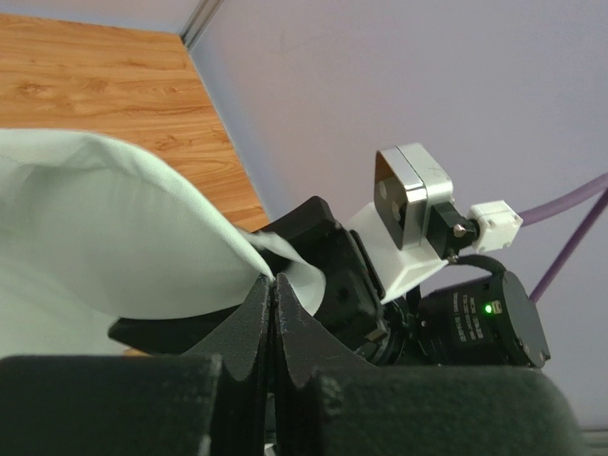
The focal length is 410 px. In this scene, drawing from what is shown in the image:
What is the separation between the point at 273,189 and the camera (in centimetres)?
89.6

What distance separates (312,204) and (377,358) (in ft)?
0.32

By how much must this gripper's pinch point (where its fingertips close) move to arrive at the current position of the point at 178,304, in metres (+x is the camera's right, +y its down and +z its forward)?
(-0.044, 0.013, 0.028)

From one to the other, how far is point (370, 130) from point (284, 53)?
0.783 feet

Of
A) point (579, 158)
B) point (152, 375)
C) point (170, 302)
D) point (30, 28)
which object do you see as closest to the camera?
point (152, 375)

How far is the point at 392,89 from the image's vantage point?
695 millimetres

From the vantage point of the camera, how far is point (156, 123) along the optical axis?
0.78m

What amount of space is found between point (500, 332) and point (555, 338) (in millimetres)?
514

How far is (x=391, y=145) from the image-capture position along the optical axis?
2.365 feet

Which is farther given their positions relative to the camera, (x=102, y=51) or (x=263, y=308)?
(x=102, y=51)

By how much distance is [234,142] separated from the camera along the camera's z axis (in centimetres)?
93.9

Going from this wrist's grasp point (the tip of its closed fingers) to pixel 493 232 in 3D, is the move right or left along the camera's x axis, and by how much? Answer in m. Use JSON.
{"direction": "right", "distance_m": 0.100}

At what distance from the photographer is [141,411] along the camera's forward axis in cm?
3.0

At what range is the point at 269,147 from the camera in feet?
2.89

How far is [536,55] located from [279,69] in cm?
44.6

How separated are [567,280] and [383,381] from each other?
69.5cm

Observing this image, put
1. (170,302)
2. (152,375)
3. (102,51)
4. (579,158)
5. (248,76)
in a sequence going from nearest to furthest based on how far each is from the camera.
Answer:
(152,375) → (170,302) → (579,158) → (102,51) → (248,76)

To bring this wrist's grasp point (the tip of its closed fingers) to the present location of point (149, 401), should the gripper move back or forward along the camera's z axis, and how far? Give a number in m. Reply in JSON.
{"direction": "back", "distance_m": 0.118}

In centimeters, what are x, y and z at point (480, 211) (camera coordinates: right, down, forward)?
(8.3, -0.8, 20.0)

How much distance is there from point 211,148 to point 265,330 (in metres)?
0.80

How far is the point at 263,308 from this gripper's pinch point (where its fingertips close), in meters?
0.04

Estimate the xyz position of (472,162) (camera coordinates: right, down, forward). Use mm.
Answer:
(256, -101, 649)

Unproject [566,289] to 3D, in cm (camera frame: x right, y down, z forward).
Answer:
(38.0, 8.9, 62.0)

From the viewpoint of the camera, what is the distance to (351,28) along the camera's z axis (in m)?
0.71

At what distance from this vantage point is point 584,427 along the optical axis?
651 mm

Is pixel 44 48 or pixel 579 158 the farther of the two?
pixel 44 48

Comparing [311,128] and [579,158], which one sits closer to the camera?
[579,158]
